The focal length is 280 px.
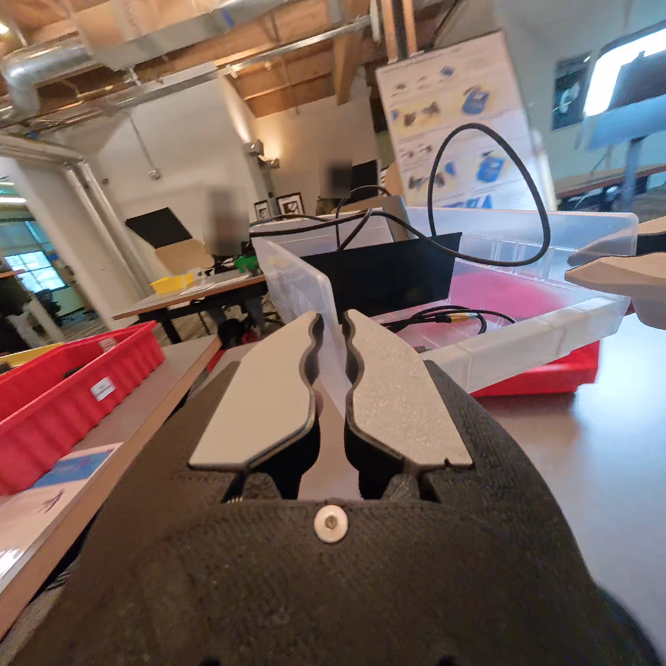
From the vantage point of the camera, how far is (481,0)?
11.855 feet

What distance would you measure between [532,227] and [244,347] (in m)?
0.736

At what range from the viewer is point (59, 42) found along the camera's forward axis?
2397 mm

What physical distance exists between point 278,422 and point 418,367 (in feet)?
0.157

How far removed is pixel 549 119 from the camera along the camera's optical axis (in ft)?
13.182

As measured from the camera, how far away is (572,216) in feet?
0.663

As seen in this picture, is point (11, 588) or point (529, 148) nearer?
point (11, 588)

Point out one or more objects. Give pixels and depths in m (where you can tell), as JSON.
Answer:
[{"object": "clear plastic bin", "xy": [504, 346]}, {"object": "grey hub", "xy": [394, 205], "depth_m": 0.308}, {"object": "bin floor", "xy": [432, 334], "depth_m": 0.270}, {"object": "black divider", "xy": [382, 277], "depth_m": 0.263}, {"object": "poster board", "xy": [450, 119], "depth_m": 0.624}]

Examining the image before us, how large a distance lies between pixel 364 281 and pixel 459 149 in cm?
56.8

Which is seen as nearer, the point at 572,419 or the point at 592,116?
the point at 572,419

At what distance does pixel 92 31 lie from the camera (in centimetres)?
232.5

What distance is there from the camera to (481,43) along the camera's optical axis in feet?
2.046

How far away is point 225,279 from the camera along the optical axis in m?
2.115

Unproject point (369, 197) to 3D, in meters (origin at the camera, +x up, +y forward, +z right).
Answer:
(0.835, 1.718, 0.225)

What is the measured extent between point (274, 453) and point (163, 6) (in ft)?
12.180

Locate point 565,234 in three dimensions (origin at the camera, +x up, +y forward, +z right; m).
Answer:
(0.074, 0.210, 0.175)

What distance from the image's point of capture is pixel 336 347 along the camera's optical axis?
141 mm

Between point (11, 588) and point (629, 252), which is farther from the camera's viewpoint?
point (11, 588)
